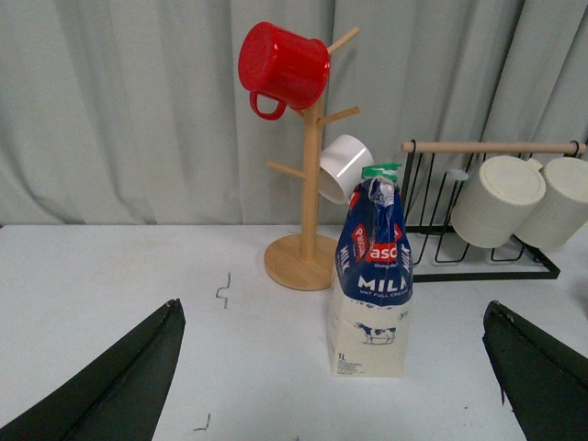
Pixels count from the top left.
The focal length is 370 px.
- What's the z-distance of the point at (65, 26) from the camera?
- 42.4 cm.
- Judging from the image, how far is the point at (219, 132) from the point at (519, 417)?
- 49.1 cm.
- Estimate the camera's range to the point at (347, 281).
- 32.6 cm.
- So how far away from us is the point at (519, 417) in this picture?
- 8.7 cm.
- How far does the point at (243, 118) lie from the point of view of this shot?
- 49.6 cm.
